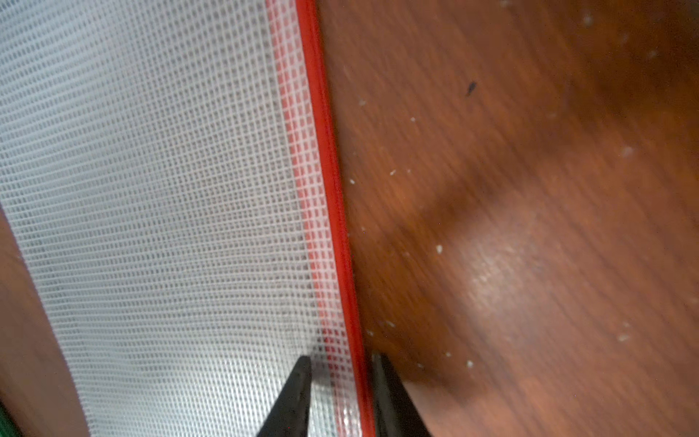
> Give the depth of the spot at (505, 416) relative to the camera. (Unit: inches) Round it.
Roughly 4 in
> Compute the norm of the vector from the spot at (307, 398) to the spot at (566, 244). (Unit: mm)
Roughly 96 mm
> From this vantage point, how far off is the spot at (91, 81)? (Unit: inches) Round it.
Roughly 4 in
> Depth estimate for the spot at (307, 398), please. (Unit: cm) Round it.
Roughly 8 cm
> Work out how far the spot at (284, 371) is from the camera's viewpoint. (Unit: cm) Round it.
Roughly 11 cm
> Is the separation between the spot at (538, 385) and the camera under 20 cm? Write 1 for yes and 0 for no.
1
